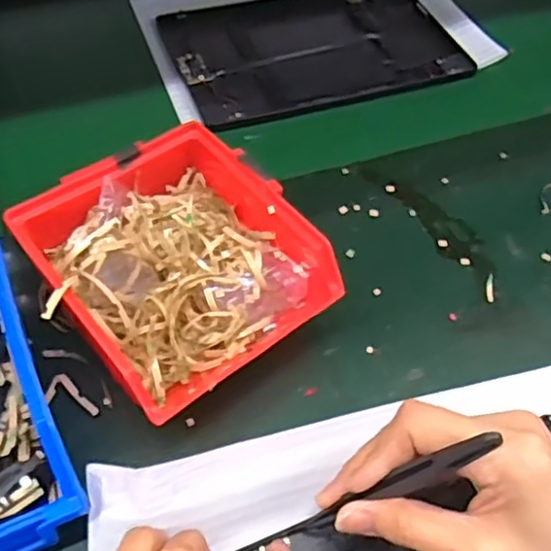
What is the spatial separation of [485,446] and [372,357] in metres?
0.133

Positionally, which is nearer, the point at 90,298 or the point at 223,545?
the point at 223,545

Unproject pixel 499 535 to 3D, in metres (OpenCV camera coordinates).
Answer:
(0.084, 0.098, 0.233)

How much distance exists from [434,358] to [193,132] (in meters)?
0.188

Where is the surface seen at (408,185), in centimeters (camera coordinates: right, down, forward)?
(9.2, -6.2, 43.4)

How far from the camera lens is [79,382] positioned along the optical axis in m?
0.332

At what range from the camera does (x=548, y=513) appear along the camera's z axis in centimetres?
22.3

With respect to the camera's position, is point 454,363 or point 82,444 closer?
point 82,444

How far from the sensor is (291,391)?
1.122ft

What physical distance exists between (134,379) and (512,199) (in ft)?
0.950

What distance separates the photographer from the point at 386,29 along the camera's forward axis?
55.8 centimetres

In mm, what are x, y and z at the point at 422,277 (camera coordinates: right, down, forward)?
(91, 1, 390)

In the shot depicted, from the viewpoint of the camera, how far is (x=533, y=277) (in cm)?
39.5

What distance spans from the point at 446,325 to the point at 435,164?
130mm

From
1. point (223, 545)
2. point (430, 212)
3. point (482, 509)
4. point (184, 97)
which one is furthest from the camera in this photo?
point (184, 97)

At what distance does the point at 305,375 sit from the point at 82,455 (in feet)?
0.400

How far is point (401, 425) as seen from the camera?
249 millimetres

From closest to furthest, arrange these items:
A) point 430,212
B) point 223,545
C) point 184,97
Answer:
point 223,545 < point 430,212 < point 184,97

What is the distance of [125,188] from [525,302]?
0.246 m

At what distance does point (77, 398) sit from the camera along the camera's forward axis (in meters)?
0.327

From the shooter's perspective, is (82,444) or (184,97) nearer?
(82,444)

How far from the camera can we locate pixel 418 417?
0.246m

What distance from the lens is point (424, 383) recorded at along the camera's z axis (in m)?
0.347
